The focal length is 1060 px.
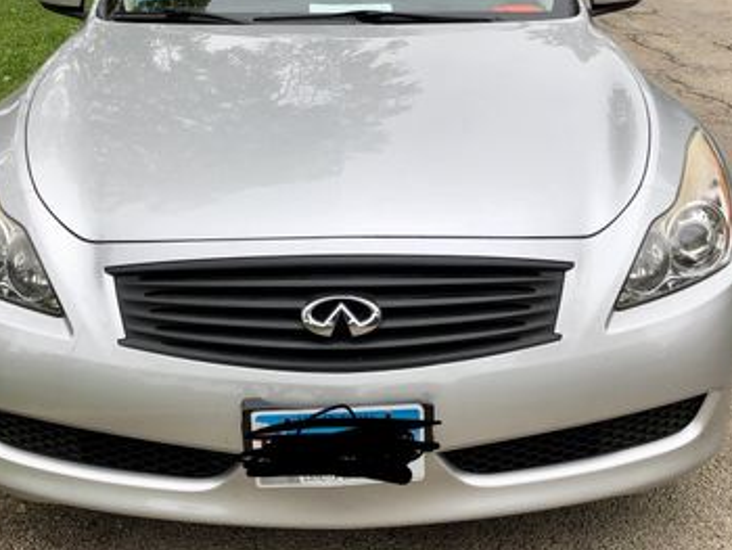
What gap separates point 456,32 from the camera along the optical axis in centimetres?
327

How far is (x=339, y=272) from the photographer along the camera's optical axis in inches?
84.0

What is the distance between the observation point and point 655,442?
235 cm

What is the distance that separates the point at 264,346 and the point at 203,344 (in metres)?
0.12

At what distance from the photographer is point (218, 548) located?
258cm

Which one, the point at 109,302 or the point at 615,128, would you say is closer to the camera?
the point at 109,302

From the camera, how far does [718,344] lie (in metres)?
2.32

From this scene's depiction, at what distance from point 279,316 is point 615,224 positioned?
2.47 ft

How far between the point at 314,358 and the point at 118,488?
0.53 m

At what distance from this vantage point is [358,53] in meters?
3.02

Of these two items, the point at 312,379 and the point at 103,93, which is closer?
the point at 312,379

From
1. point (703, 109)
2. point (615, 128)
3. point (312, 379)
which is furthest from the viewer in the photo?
point (703, 109)

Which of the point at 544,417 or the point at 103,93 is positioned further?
the point at 103,93

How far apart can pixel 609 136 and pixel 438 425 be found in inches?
35.1

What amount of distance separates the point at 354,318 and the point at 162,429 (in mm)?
453

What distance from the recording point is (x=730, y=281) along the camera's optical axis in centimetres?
237

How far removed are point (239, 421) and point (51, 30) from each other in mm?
7049

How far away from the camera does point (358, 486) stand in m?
2.19

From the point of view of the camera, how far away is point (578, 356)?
2.15 m

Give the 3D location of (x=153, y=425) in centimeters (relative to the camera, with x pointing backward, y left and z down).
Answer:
(-216, 43, 30)

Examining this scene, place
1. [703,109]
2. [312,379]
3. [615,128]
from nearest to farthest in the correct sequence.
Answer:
[312,379] < [615,128] < [703,109]

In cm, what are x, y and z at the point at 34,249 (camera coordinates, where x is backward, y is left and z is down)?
(-227, 71, -5)

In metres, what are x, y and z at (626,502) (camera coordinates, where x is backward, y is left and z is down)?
(-2.72, -0.66, 0.58)
